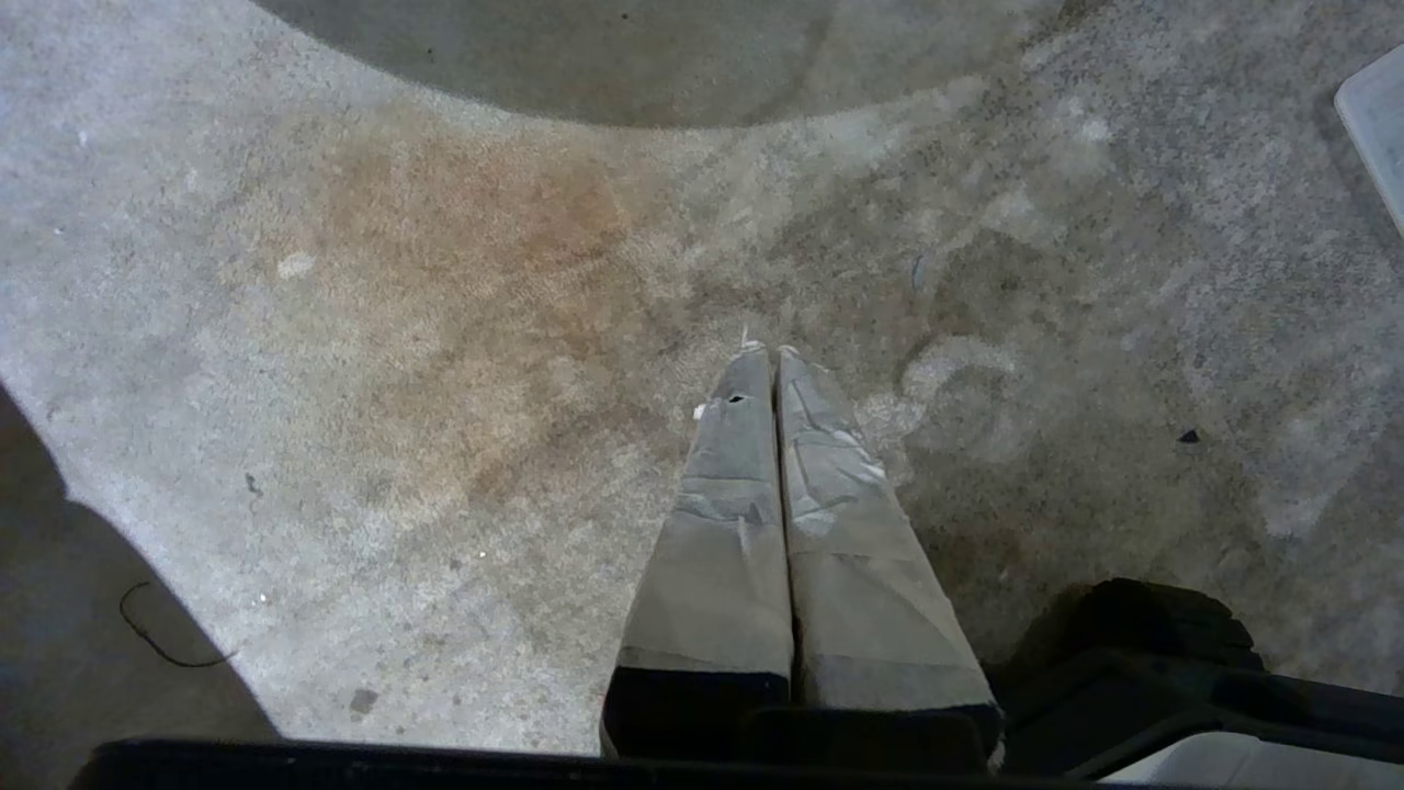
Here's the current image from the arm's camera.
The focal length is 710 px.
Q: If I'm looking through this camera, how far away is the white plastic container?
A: About 50.5 cm
